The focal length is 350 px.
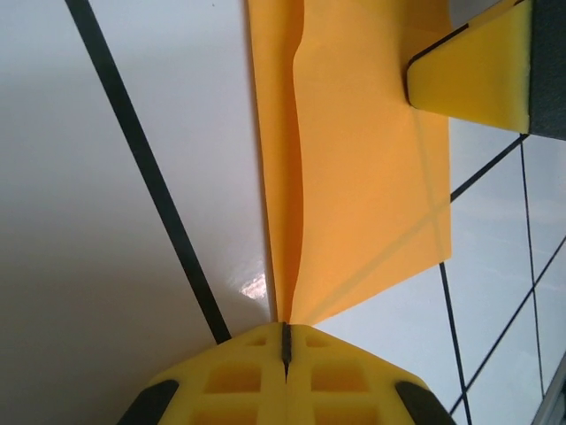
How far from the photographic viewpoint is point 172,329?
0.260 feet

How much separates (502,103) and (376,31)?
0.045m

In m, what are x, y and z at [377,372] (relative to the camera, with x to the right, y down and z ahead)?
(0.018, 0.030, 0.066)

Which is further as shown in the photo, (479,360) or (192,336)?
(479,360)

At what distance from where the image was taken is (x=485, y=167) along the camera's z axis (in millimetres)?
172

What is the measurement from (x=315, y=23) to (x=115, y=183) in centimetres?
7.0

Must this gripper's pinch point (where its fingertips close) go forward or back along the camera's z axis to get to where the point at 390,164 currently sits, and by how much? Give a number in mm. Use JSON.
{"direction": "forward", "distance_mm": 30}

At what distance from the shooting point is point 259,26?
3.43 inches

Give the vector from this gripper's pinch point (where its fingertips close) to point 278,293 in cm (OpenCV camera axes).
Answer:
(-0.2, -1.2, 0.4)

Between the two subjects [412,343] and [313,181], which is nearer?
[313,181]

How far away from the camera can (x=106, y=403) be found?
0.072 meters

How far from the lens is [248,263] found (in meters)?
0.091

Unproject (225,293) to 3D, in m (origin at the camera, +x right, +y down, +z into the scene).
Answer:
(-0.014, 0.020, 0.087)

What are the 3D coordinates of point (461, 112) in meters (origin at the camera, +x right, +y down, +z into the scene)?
(0.057, -0.032, 0.111)

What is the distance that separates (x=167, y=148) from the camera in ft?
0.249

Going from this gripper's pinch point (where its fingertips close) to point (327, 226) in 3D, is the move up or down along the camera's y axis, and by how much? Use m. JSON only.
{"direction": "up", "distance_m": 0.031}

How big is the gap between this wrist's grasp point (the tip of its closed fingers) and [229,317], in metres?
0.017

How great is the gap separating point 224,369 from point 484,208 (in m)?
0.158

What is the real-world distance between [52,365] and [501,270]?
209 mm

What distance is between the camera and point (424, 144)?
137 mm

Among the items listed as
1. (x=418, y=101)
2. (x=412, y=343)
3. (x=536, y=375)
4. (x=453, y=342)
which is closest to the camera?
(x=418, y=101)

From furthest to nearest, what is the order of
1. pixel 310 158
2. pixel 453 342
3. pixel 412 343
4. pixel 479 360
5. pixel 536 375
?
pixel 536 375
pixel 479 360
pixel 453 342
pixel 412 343
pixel 310 158

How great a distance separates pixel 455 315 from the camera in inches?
6.45

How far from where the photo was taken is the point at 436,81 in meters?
0.114

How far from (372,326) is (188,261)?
7.6 centimetres

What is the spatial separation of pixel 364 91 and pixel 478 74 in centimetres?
3.3

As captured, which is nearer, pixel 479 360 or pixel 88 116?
pixel 88 116
